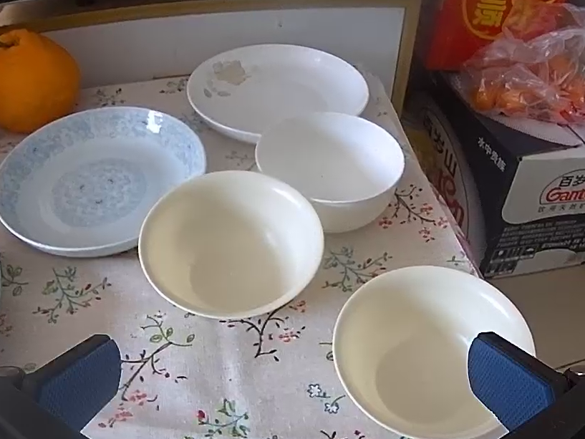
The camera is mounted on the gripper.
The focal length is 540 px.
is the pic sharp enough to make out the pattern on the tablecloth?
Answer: Yes, reasonably clear
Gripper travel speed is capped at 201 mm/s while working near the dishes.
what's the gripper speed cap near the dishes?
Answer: The gripper speed is capped at 201 mm/s.
Please work out how wide the cream bowl seen at (231, 243) is.
Answer: 11.7 centimetres
For this image, determine the depth of the cream bowl seen at (231, 243).
Answer: 37.5 centimetres
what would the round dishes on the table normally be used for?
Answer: Holding or serving food
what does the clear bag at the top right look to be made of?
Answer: Thin transparent plastic
